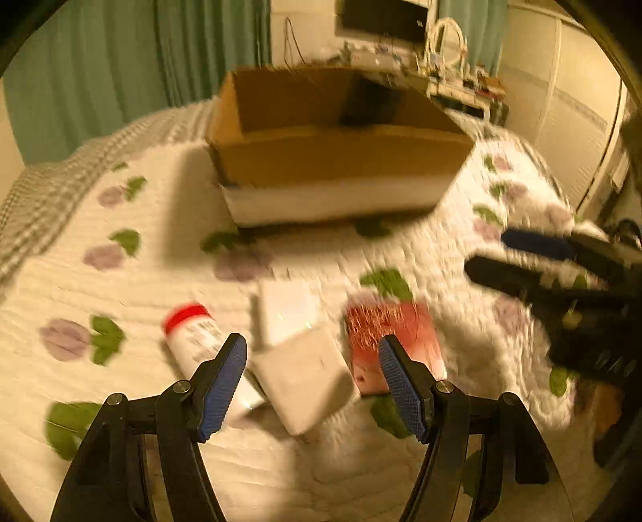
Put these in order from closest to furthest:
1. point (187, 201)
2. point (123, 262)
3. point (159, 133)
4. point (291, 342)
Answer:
point (291, 342), point (123, 262), point (187, 201), point (159, 133)

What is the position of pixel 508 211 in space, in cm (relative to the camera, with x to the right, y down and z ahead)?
(26.7, -8.5, 24.7)

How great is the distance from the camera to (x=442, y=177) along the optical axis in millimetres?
188

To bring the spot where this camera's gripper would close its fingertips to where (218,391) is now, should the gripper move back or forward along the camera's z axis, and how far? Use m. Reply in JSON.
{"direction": "back", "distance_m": 0.052}

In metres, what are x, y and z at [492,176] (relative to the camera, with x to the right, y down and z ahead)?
(0.297, -0.159, 0.300)

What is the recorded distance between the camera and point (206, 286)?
7.18 inches

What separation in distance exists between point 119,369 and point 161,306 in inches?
2.36

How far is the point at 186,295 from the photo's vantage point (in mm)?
173

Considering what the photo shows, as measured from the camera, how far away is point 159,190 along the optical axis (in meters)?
0.231

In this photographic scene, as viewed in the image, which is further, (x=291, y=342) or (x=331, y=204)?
(x=331, y=204)

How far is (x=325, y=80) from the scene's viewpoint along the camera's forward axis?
24.3cm

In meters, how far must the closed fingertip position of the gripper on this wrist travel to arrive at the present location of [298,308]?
0.041

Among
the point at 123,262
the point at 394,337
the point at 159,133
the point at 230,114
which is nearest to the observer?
the point at 394,337

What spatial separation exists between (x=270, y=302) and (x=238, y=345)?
0.063 metres

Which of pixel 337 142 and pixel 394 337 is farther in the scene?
pixel 337 142

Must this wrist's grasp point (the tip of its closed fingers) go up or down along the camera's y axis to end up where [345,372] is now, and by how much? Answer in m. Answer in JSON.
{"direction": "down", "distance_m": 0.019}

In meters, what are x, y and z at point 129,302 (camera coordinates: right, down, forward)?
(-0.141, 0.022, 0.153)

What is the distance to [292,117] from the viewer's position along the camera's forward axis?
28.4cm

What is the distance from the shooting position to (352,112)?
13.6 centimetres

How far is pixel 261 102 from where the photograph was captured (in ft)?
0.828

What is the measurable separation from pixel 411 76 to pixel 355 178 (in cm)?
215.9

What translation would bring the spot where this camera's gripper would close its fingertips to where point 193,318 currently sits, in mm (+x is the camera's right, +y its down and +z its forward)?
(-71, -8, 4)

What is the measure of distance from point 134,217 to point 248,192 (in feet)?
0.494

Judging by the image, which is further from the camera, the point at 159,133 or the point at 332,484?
the point at 159,133

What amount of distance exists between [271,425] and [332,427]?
0.038 m

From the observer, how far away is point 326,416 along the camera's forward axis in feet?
0.385

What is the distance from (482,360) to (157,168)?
1.311ft
